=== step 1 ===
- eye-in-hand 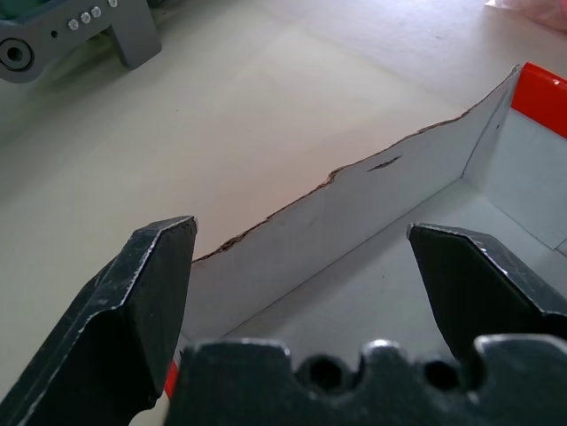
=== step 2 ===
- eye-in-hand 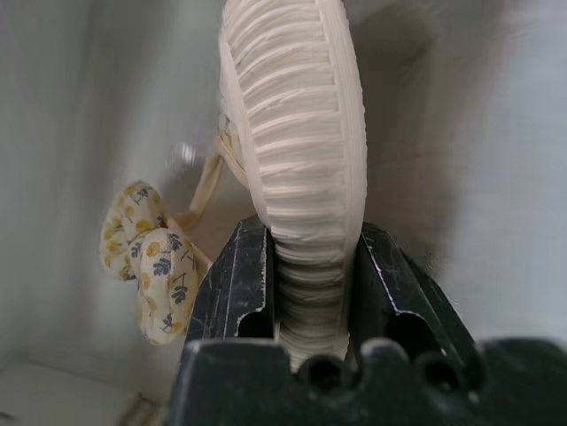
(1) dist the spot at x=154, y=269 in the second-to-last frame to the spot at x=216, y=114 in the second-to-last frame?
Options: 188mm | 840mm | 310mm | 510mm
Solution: 188mm
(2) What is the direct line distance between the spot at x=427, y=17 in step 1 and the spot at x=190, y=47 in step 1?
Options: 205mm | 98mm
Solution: 205mm
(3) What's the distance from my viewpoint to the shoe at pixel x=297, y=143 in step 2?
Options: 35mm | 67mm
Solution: 67mm
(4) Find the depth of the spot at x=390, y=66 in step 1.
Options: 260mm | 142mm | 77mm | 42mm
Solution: 260mm
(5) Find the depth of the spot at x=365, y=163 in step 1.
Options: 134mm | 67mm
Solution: 134mm
